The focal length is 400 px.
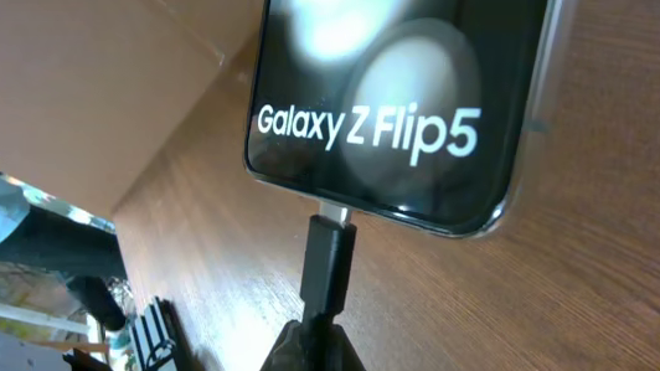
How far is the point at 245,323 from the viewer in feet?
1.442

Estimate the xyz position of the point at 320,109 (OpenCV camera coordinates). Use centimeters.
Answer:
(-0.2, -1.6, 8.5)

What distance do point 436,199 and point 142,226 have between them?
732 mm

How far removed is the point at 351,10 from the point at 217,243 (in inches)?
19.73

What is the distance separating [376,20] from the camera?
75 mm

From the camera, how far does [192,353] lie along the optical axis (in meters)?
0.465

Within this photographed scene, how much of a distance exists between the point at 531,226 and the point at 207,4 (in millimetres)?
695

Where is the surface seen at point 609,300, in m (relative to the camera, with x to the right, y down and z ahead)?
(0.180, 0.075, 0.260)

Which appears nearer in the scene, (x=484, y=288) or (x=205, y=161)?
(x=484, y=288)

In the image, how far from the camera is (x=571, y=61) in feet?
1.188

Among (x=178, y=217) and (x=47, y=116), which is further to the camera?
(x=47, y=116)

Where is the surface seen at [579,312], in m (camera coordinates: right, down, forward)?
(0.165, 0.084, 0.266)

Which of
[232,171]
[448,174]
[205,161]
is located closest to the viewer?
[448,174]

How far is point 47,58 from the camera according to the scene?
2.213 feet

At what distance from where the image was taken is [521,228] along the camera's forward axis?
1.034 feet

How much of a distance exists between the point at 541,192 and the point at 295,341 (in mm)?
298

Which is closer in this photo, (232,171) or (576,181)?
(576,181)

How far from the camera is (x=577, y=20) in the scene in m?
0.379

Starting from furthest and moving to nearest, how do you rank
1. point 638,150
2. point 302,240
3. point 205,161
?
point 205,161 > point 302,240 > point 638,150

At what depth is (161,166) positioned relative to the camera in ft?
2.527

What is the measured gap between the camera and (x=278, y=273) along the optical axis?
447 mm

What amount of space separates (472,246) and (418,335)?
84mm

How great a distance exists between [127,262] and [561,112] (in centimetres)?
65.9
